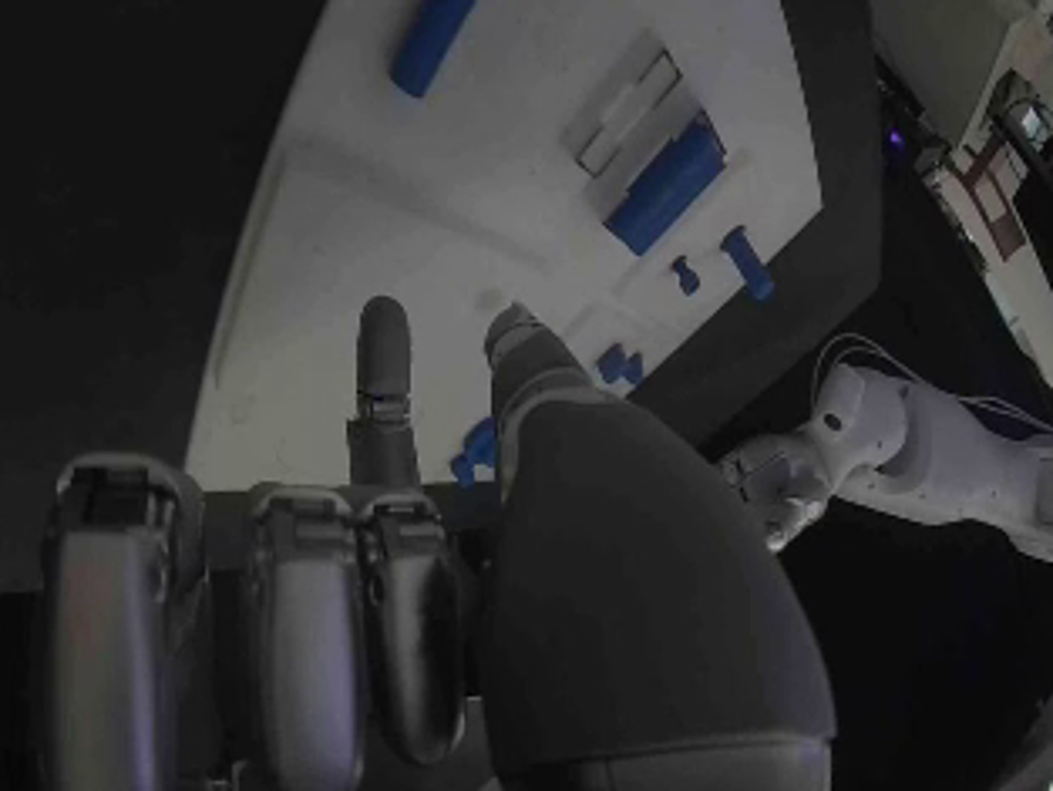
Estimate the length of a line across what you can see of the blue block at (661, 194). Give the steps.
Physical size ≈ 6.2 cm
Opposite edges: (620, 240), (715, 135)
Size in pixels = √((715 - 620)² + (240 - 135)²) = 142 px
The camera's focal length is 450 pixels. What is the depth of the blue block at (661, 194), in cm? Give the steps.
Distance from the camera = focal length · physical size / size in pixels = 450 · 6.2 / 142 = 19.6 cm
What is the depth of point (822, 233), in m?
0.339
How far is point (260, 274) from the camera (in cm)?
16.7
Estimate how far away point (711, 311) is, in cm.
36.1
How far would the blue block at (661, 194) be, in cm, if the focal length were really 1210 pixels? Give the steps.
Distance from the camera = focal length · physical size / size in pixels = 1210 · 6.2 / 142 = 52.8 cm
